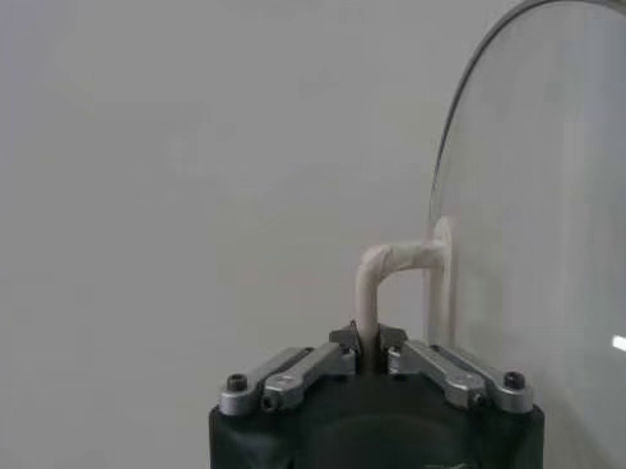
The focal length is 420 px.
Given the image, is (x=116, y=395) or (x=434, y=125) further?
(x=116, y=395)

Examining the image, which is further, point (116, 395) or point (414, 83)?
point (116, 395)

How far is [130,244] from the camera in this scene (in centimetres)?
57.6

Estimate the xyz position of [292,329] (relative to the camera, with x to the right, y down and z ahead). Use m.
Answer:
(-0.026, 0.124, 0.552)

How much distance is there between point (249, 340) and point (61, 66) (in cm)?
44.0

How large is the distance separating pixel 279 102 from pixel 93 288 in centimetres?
35.5

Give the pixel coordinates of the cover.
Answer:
(582, 218)

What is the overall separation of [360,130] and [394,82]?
7.2 centimetres

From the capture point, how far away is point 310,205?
537mm

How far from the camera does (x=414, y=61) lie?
503 millimetres

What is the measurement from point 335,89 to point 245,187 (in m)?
0.17

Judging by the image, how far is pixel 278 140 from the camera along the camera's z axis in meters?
0.54

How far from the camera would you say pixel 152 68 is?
1.829 ft

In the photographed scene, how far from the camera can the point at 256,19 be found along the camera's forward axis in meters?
0.53

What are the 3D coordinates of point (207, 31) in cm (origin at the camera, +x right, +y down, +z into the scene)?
(-13.4, -25.9, 54.3)

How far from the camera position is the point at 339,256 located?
53.6cm

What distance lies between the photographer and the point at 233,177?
1.802 ft
